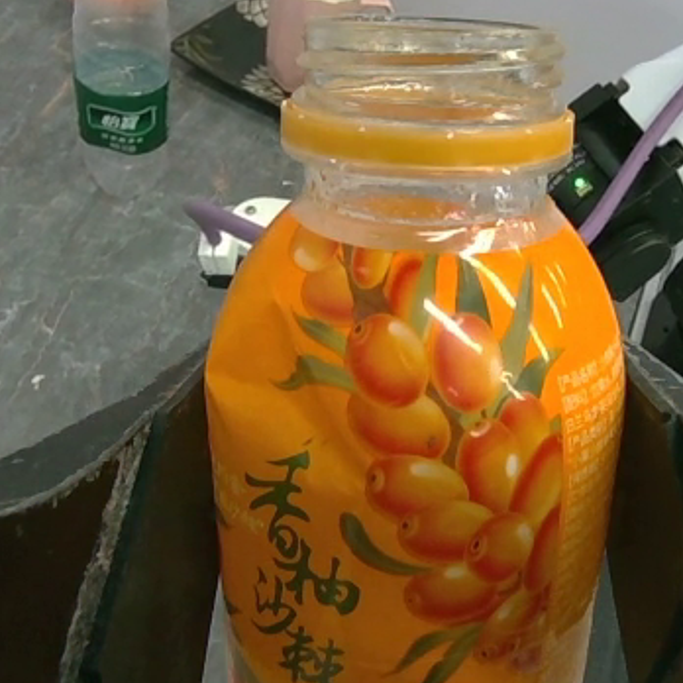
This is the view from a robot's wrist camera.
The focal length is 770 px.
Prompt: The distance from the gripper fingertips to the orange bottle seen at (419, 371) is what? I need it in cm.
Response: 5.7

